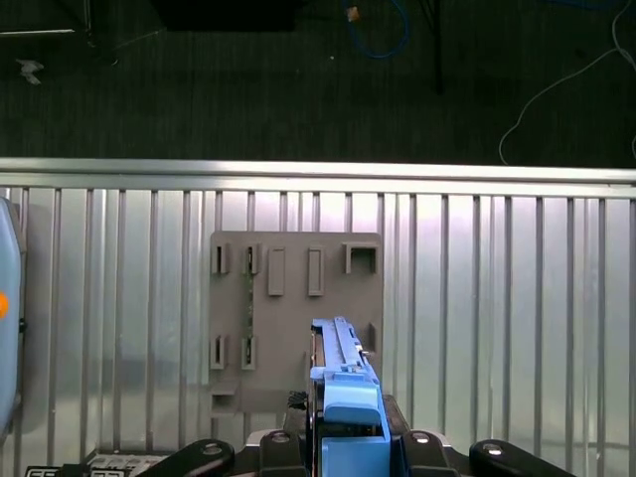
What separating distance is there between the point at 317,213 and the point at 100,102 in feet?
3.87

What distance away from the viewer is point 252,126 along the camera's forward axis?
1.31 m

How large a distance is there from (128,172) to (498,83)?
4.154 ft

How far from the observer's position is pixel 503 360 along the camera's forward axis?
1.590 feet

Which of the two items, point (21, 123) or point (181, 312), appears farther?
point (21, 123)

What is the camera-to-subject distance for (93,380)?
1.557 ft

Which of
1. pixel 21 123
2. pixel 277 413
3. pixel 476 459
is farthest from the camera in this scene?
pixel 21 123

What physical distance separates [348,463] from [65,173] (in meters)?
0.52

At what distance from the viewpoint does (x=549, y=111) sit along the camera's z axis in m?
1.32

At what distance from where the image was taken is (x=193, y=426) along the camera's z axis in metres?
0.48

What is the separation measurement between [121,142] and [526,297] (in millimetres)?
1293

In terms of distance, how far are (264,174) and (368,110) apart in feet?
3.05

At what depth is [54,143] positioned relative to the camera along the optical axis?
1303 millimetres

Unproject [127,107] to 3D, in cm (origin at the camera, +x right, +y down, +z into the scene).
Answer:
(-63.7, -45.5, 130.5)

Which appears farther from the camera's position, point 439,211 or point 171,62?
point 171,62

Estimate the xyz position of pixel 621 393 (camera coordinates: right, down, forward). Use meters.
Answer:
(0.380, 0.187, 0.488)

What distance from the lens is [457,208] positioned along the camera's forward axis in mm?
486

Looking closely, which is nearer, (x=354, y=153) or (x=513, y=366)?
(x=513, y=366)

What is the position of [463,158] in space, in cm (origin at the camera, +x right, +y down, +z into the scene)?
(48.6, -28.5, 130.9)

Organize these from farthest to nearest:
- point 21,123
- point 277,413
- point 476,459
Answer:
point 21,123 → point 277,413 → point 476,459

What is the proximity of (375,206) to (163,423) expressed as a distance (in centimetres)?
37.1

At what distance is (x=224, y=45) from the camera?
1.31 meters

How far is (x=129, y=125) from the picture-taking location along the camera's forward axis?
4.281 ft
